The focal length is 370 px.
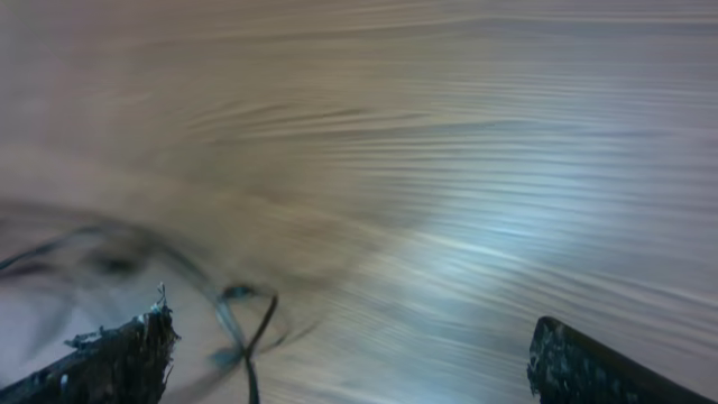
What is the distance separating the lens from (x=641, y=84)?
295mm

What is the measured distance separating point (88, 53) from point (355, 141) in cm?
59.2

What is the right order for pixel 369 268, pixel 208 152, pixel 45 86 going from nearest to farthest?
pixel 369 268, pixel 208 152, pixel 45 86

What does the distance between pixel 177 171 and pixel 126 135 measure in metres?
0.145

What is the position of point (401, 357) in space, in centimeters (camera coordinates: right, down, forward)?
(4.4, 15.2, 35.0)

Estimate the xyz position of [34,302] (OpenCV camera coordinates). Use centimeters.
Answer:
(-56.4, 18.0, 63.3)

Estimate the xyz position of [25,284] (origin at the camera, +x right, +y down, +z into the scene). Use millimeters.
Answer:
(-598, 153, 653)

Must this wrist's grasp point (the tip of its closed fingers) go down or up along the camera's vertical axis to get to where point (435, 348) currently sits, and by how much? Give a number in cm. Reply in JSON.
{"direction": "down", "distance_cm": 10.3}

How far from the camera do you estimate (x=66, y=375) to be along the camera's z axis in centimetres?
6.1

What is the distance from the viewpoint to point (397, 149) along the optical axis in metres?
0.378

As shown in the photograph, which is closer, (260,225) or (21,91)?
(260,225)

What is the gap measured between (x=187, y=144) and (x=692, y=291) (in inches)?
22.28

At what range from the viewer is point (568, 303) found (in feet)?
0.975

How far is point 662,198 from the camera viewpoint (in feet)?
0.918

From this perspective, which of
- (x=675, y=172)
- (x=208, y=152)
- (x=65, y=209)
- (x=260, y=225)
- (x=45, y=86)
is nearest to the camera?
(x=675, y=172)

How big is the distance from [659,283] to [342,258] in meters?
0.270

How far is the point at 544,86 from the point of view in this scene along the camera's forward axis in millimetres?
326

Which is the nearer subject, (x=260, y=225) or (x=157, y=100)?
(x=260, y=225)

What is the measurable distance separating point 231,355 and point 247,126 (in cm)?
28.5

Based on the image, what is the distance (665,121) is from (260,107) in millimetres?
412

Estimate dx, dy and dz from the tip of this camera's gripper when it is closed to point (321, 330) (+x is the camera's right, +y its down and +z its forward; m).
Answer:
(-0.037, 0.105, 0.294)

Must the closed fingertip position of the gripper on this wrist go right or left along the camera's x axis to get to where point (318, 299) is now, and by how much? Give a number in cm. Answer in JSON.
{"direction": "left", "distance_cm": 4.1}

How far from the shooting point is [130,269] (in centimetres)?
53.4

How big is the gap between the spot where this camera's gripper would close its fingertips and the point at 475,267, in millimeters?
262

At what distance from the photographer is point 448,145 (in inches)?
14.05

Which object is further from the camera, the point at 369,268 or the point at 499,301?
the point at 369,268

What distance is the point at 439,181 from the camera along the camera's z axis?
356 millimetres
